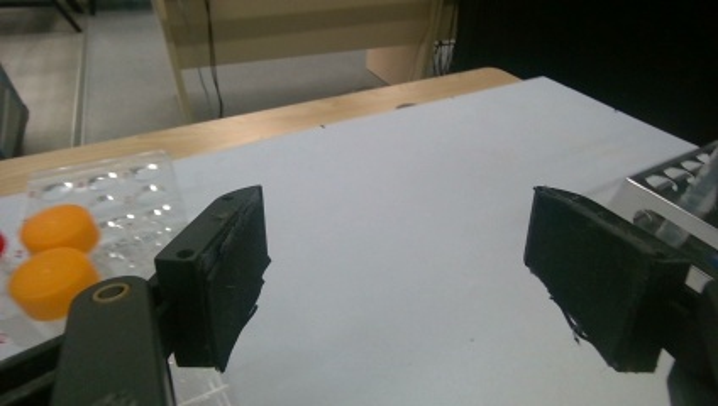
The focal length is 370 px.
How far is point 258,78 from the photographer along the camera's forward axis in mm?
2115

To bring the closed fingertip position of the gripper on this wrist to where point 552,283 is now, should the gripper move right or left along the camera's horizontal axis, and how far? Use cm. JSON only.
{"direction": "right", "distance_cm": 3.8}

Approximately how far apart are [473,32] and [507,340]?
138.9cm

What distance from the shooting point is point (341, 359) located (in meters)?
0.221

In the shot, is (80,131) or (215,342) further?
(80,131)

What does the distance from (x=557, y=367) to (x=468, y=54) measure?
1405mm

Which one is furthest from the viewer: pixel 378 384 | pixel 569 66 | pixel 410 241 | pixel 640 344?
pixel 569 66

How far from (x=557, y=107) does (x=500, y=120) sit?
4.31 inches

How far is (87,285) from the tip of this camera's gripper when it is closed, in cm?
9.8

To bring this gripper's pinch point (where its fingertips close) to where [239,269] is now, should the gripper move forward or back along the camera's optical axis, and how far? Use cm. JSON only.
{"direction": "back", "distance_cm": 3.2}

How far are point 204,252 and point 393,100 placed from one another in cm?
50.0

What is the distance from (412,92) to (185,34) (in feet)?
3.644

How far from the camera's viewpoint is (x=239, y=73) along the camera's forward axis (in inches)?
84.77

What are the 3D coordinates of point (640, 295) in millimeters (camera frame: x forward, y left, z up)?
(66, -51, -17)

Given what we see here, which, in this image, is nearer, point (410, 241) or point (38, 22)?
point (410, 241)

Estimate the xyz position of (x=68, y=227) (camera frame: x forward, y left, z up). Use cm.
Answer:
(12.6, 10.0, -0.9)

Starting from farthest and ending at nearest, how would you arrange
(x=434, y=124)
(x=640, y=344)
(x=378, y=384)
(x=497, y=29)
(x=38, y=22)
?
(x=38, y=22), (x=497, y=29), (x=434, y=124), (x=378, y=384), (x=640, y=344)

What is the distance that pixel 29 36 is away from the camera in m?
2.483

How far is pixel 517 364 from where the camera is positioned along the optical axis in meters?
0.225

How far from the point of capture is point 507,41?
4.319 feet

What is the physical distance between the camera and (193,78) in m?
1.442

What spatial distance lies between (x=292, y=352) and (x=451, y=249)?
0.145 meters

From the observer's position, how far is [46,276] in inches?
4.33

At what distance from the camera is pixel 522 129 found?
45.5 cm

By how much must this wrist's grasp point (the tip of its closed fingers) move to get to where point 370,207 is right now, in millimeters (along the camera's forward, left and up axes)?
(215, 0, -2)

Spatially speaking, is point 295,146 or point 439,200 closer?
point 439,200

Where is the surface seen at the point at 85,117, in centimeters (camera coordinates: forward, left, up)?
(171.8, 128.7, 40.2)
